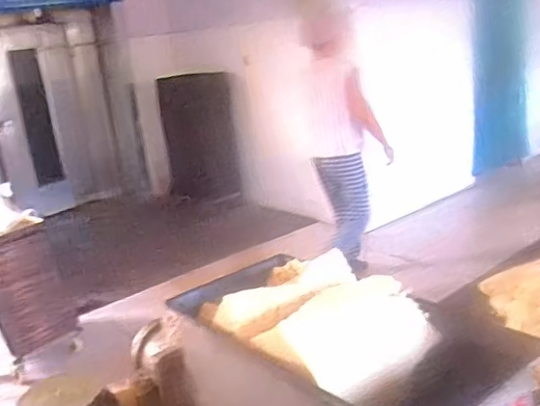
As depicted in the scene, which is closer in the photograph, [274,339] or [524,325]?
[274,339]

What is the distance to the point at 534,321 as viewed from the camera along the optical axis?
153.8cm

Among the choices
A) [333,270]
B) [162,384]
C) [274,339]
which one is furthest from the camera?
[162,384]

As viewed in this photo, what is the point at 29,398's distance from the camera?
87.8cm

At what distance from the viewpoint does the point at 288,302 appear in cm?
77.3

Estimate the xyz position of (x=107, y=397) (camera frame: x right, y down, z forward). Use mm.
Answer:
(-253, 302, 903)

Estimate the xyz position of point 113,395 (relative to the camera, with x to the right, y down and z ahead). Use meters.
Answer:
(-0.247, 0.303, 0.916)

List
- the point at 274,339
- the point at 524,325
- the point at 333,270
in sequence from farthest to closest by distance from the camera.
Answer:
the point at 524,325, the point at 333,270, the point at 274,339

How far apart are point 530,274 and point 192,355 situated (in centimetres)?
110.1

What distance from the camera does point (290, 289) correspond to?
776mm

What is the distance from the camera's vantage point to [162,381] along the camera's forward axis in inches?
37.22

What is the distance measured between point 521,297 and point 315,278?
1.038 m

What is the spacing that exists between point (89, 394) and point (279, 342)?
1.224 feet

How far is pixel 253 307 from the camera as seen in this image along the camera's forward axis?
2.533 feet

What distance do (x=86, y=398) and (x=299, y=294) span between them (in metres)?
0.377

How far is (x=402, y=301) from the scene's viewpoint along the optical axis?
2.552 ft

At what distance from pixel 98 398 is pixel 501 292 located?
1.237 m

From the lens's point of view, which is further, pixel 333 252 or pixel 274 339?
pixel 333 252

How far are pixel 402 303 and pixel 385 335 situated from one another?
0.052 metres

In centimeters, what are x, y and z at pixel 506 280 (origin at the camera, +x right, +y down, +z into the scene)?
(67.2, 22.2, 169.2)

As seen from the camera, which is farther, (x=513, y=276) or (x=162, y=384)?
(x=513, y=276)

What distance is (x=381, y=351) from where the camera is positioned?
0.739m

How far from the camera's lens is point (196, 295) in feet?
3.076
